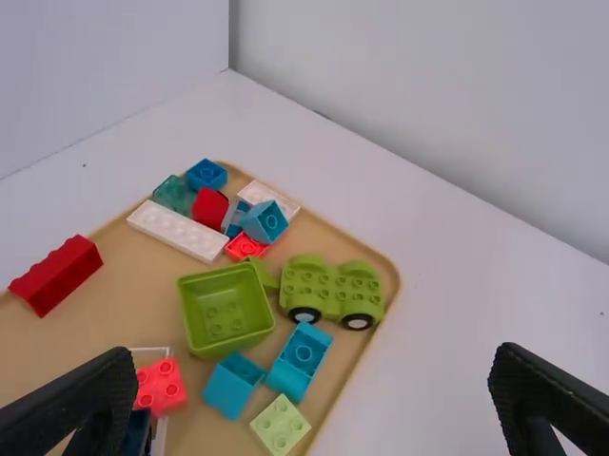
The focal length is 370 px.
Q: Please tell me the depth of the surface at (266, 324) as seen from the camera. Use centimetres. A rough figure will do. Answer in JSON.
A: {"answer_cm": 29}
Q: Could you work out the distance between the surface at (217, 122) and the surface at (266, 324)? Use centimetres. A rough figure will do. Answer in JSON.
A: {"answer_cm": 33}
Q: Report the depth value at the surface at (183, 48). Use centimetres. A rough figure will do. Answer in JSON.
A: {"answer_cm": 51}
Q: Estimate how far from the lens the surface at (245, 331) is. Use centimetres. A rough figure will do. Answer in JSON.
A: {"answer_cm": 30}
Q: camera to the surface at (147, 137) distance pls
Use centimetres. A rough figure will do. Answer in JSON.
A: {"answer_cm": 47}
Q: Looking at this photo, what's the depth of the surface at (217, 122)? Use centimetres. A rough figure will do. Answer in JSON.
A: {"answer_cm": 51}
